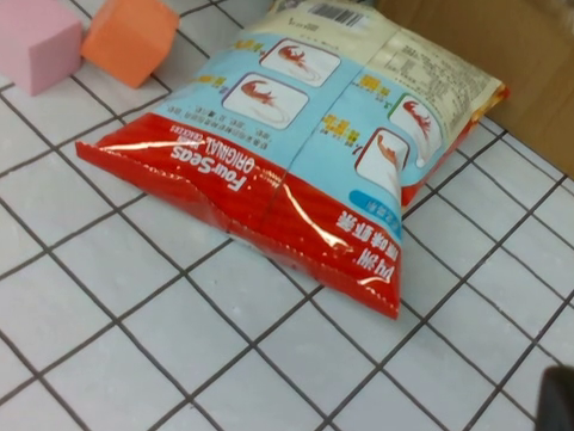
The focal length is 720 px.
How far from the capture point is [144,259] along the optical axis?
344mm

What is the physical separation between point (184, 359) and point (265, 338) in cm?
4.0

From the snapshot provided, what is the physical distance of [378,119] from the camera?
348 mm

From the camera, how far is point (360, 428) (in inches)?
12.64

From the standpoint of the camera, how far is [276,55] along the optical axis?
37.1cm

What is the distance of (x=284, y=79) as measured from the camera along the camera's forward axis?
1.173 ft

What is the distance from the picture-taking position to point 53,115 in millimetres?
383

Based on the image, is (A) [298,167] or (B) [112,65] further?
(B) [112,65]

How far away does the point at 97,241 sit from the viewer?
34.3cm

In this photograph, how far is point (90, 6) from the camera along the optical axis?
1.457 feet

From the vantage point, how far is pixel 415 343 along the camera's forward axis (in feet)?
1.168

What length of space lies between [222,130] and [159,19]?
0.101m

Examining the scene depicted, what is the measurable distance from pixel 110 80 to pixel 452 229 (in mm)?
210

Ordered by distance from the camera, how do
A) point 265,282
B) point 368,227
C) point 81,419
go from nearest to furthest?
1. point 81,419
2. point 368,227
3. point 265,282

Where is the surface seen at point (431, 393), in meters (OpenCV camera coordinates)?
(0.068, 0.084, 0.341)

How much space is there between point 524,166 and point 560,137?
2.7cm

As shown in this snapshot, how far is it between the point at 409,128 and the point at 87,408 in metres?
0.194

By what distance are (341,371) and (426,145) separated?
0.389 ft

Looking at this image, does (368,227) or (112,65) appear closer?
(368,227)

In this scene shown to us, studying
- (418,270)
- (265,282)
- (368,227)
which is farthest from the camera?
(418,270)

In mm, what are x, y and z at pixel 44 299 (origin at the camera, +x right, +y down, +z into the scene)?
(-105, 37, 319)

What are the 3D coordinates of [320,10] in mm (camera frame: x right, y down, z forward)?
(19, -115, 410)

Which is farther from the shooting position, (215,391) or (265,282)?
(265,282)
